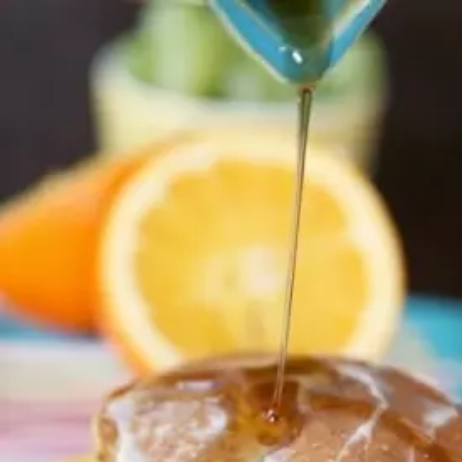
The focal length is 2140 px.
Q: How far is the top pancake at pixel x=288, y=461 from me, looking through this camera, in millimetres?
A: 428 millimetres, roughly.
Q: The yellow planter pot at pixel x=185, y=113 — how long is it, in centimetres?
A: Roughly 8.9 centimetres at its longest.
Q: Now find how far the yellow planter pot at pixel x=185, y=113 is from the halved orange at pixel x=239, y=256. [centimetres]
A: 7.8 centimetres or so.
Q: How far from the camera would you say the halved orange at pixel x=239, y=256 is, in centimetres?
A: Roughly 60.1 centimetres from the viewpoint.
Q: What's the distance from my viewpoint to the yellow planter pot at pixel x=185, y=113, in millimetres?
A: That's 660 millimetres.
